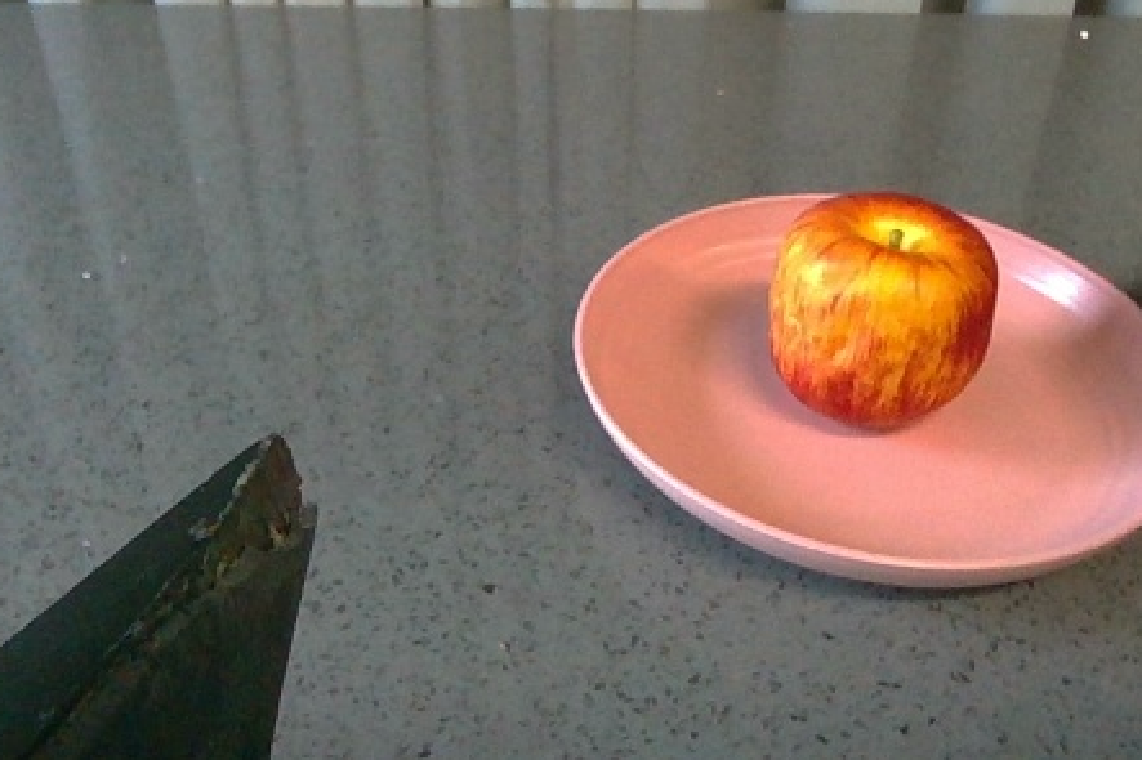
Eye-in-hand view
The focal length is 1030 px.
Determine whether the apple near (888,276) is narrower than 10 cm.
Yes
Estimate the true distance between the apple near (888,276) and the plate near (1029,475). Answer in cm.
7.8 cm
